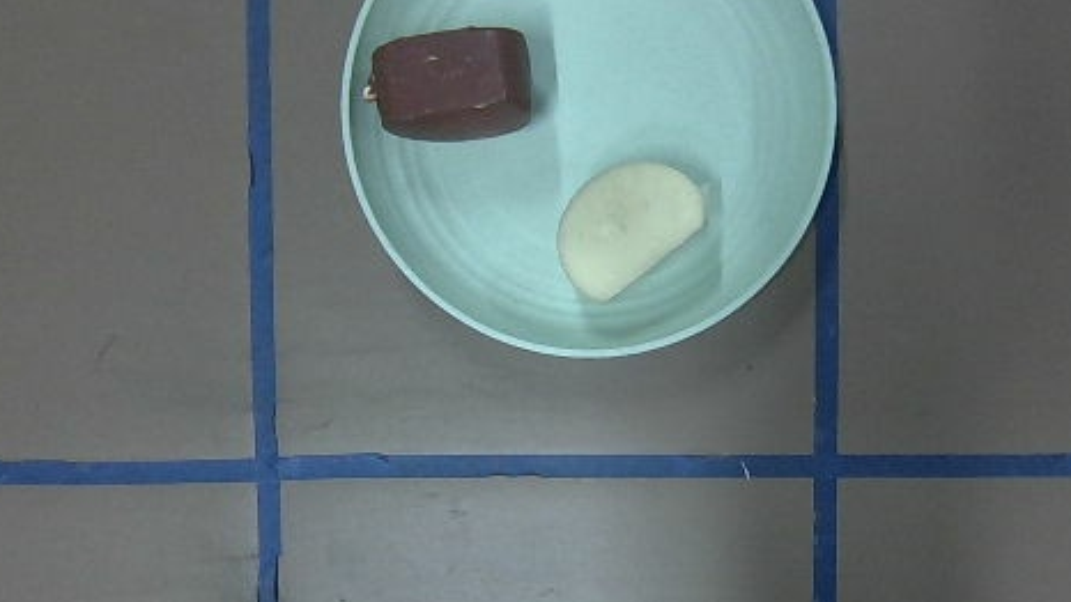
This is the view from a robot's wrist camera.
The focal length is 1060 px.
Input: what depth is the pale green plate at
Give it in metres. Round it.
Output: About 0.42 m.
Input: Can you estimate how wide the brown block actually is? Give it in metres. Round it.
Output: About 0.04 m.
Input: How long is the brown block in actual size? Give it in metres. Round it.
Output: About 0.06 m.
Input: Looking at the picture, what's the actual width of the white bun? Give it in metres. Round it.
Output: About 0.04 m.
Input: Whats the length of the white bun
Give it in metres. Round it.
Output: About 0.06 m.
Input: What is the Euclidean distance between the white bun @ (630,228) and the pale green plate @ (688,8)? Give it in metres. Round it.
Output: About 0.09 m.
